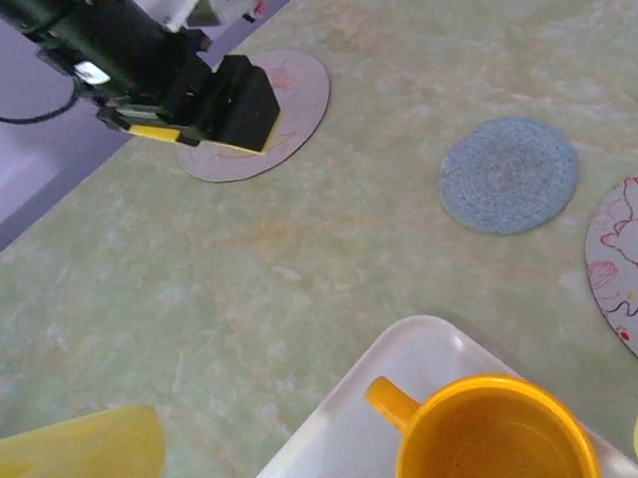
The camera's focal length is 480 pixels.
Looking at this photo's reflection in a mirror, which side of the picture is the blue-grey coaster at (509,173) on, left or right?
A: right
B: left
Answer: B
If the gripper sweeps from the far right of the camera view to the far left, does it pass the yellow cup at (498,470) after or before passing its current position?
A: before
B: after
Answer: A
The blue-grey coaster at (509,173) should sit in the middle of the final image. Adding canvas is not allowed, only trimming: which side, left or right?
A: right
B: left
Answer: B
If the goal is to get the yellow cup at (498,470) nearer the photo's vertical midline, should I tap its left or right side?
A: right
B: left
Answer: A
